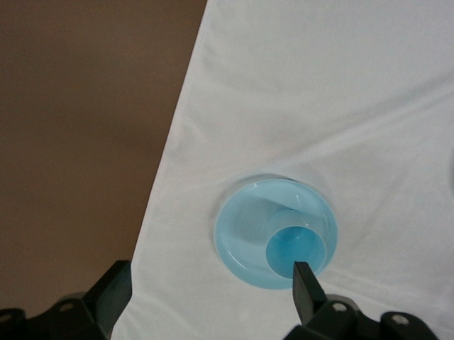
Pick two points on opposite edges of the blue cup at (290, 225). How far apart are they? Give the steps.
True size: about 18.7 cm
Opposite edges: (222, 260), (328, 206)
Apparent size = sqrt((328 - 222)^2 + (260 - 206)^2) = 119 px
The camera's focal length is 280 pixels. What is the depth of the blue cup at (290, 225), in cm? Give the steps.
Distance from the camera = focal length * true size / apparent size = 280 * 18.7 / 119 = 44.0 cm
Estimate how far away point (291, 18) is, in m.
0.35
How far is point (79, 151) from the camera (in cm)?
43.0
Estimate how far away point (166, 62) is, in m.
0.38
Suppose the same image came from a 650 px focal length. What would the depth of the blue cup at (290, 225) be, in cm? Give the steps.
Distance from the camera = focal length * true size / apparent size = 650 * 18.7 / 119 = 102.1 cm
